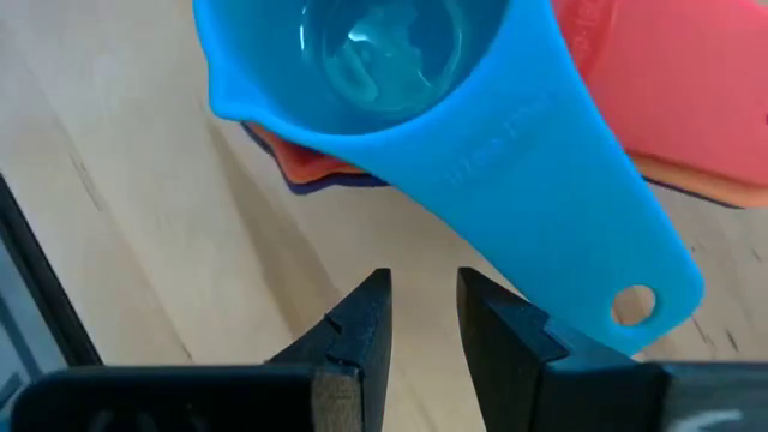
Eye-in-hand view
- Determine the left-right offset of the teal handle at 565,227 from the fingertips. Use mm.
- right: 24 millimeters
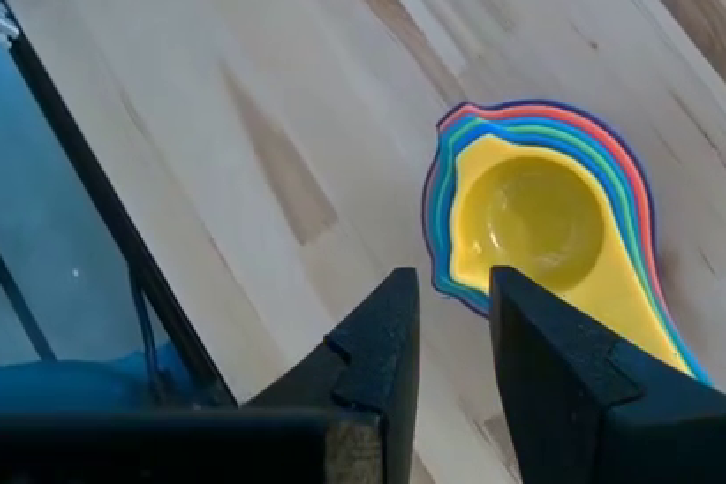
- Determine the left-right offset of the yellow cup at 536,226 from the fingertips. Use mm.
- right: 36 millimeters
